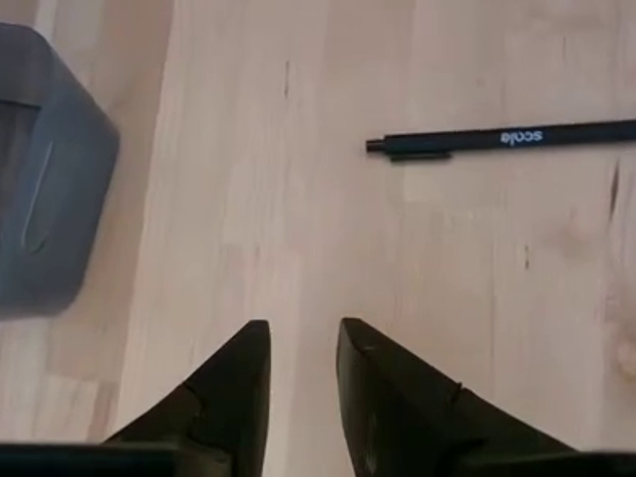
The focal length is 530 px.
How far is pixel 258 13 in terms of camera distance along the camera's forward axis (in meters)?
0.309

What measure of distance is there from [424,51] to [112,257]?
0.676 ft

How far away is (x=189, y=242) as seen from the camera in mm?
286

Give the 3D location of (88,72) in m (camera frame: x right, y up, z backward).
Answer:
(-0.142, 0.103, -0.313)

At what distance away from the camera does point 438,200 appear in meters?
0.278

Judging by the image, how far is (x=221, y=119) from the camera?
298mm

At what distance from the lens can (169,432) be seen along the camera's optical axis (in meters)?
0.060

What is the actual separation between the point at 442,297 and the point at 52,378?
0.709 feet

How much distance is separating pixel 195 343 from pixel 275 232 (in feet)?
0.240

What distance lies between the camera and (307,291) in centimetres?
27.5

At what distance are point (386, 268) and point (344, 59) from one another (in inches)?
4.69

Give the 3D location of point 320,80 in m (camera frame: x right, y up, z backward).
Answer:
(0.000, 0.088, -0.297)

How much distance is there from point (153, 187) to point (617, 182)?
23.9cm

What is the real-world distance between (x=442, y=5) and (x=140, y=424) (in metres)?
0.293

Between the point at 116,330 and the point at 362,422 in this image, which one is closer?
the point at 362,422

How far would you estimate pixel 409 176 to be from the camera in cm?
28.2

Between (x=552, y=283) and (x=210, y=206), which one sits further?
(x=210, y=206)

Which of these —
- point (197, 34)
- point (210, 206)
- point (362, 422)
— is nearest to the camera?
point (362, 422)

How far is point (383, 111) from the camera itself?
0.290 meters

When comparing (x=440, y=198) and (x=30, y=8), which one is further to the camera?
(x=30, y=8)

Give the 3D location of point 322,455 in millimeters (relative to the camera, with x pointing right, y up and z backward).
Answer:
(1, -107, -258)

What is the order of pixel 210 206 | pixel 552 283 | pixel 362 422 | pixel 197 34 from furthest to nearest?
pixel 197 34 → pixel 210 206 → pixel 552 283 → pixel 362 422

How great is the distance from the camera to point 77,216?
26.3 cm
